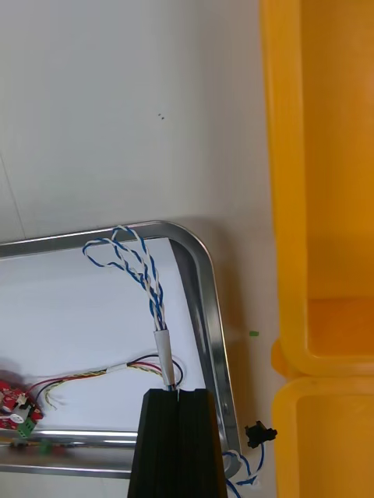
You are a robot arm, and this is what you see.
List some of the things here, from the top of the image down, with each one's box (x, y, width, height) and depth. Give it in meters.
1. yellow plastic bin: [262, 0, 112, 376], 0.192 m
2. metal tray: [0, 221, 240, 258], 0.324 m
3. white paper sheet: [0, 239, 205, 192], 0.291 m
4. multicolored wire bundle: [25, 353, 159, 55], 0.292 m
5. yellow plastic bin: [273, 377, 101, 121], 0.286 m

